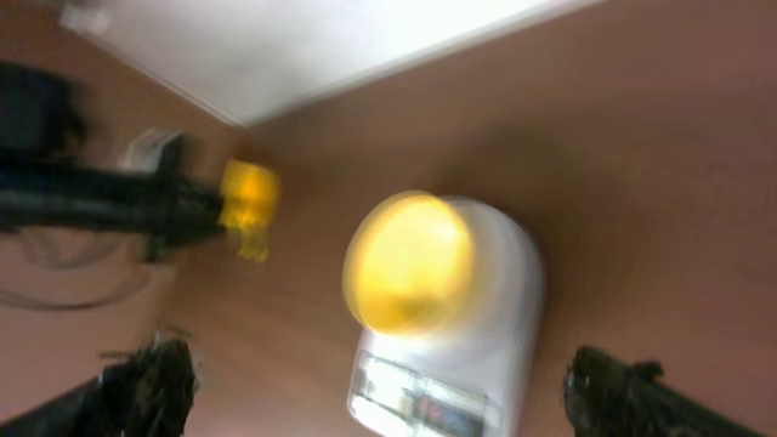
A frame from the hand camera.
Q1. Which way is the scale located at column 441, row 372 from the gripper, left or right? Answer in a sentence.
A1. Relative to the gripper, the scale located at column 441, row 372 is on the right.

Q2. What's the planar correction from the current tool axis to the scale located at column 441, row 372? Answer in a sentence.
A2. In the gripper's frame, pointing the fingers straight at the scale located at column 441, row 372 calls for a shift of 45 mm right and 181 mm down.

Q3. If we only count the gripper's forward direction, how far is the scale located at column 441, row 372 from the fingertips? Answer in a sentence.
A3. Depth-wise, along the approach, the scale located at column 441, row 372 lies in front of the fingers by 173 mm.

